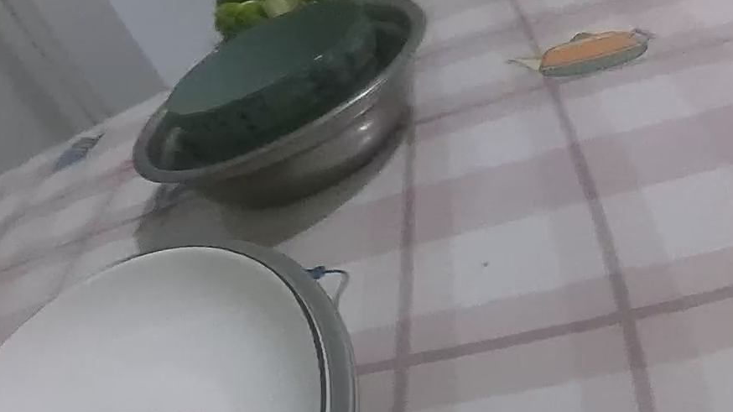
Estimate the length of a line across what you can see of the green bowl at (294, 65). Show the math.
Physical size ≈ 10.7 cm
Edges: (175, 124), (374, 30)
Size in the image = √((374 − 175)² + (124 − 30)²) = 220 px
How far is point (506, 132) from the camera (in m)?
0.260
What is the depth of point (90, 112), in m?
1.778
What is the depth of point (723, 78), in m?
0.212
